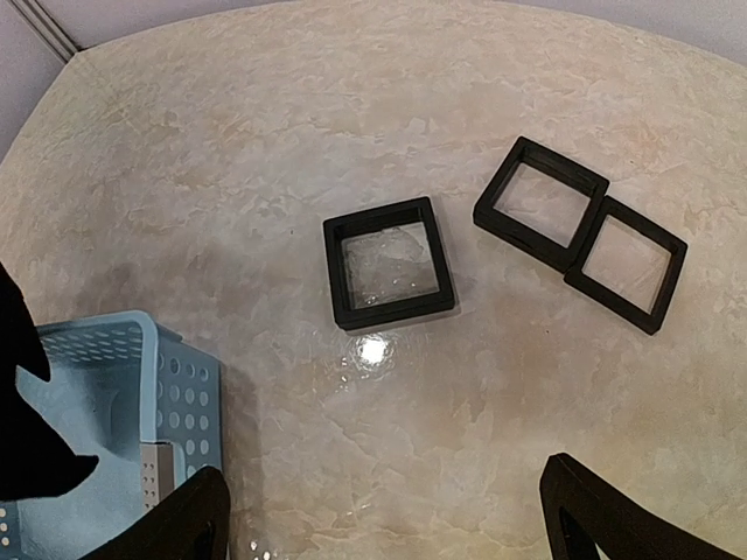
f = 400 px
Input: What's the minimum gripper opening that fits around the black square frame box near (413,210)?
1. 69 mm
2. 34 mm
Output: 1.
